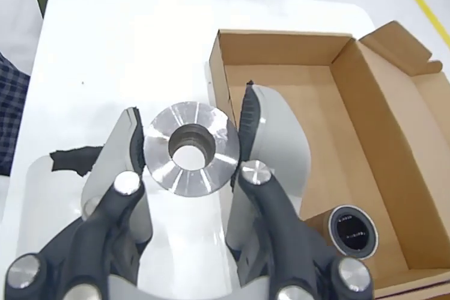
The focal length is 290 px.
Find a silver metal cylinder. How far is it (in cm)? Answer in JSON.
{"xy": [202, 126], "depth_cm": 11.8}
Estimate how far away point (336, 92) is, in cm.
44.4
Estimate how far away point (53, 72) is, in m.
0.39
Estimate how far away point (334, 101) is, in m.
0.43
